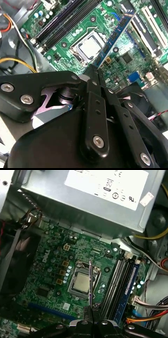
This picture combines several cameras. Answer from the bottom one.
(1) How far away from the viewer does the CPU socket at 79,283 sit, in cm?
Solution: About 29.4 centimetres.
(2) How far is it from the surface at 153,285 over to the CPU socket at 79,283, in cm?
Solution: About 16.0 centimetres.
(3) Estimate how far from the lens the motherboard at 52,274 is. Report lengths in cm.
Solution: It's about 29.6 centimetres away.
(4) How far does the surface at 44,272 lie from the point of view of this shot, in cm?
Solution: Its depth is about 29.6 centimetres.
